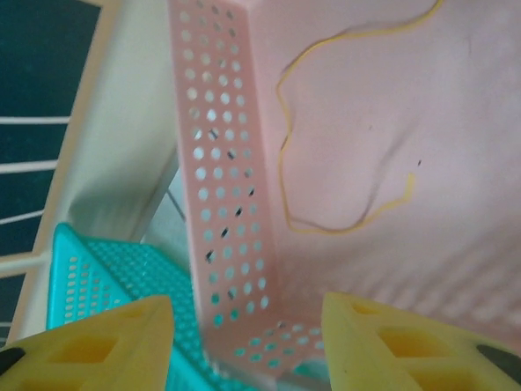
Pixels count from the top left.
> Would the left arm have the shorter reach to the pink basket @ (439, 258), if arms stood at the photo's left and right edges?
no
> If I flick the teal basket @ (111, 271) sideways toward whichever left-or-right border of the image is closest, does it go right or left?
left
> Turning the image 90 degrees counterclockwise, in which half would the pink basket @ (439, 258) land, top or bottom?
top
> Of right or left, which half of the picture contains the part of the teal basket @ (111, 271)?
left
